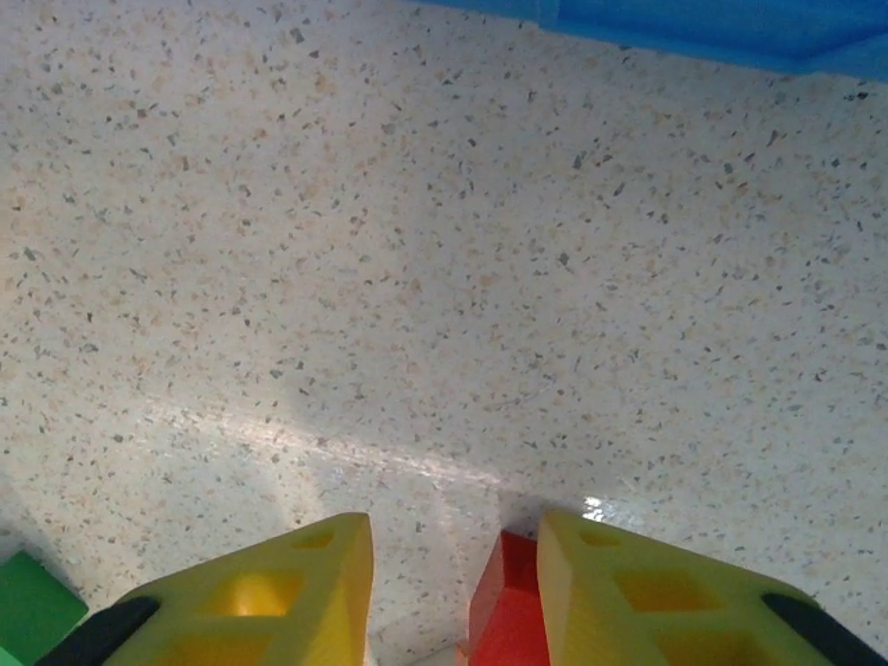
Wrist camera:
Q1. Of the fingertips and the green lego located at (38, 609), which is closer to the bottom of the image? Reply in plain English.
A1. The green lego located at (38, 609) is closer to the bottom edge than the fingertips.

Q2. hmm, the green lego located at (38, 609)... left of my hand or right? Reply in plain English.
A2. Left, I think.

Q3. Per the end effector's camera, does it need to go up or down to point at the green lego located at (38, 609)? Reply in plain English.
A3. Down, in the camera frame.

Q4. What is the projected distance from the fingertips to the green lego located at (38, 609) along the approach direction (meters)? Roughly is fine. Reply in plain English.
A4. Around 0.08 m to go.

